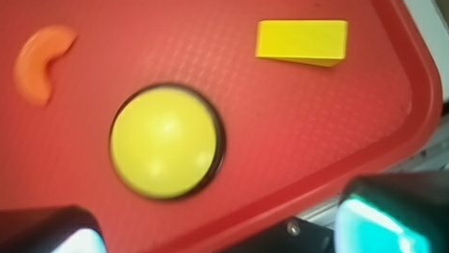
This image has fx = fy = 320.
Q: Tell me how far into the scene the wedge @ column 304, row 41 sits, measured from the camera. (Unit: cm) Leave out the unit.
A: 24
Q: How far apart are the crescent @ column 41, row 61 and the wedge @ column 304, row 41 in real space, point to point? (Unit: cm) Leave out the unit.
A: 21
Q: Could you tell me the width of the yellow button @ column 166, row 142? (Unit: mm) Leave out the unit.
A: 80
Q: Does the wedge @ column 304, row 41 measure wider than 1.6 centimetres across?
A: Yes.
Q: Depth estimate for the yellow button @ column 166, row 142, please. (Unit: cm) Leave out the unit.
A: 21
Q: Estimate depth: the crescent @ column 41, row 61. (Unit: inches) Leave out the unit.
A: 10
